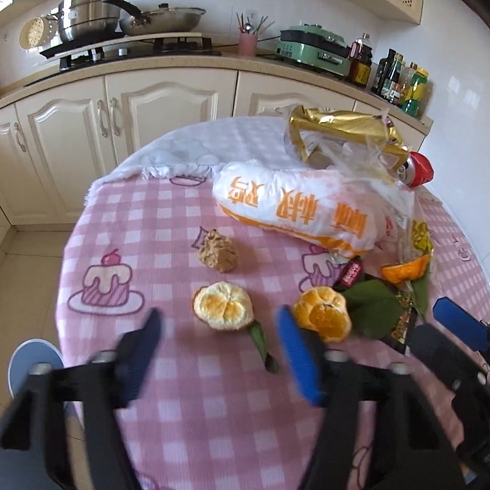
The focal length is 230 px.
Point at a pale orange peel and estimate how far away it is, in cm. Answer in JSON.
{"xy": [223, 305], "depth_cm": 13.4}
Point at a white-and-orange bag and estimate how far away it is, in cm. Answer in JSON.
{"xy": [304, 207], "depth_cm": 13.9}
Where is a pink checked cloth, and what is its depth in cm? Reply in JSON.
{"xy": [180, 407], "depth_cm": 10.2}
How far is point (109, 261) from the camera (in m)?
0.154
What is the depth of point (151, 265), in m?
0.156
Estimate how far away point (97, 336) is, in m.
0.121
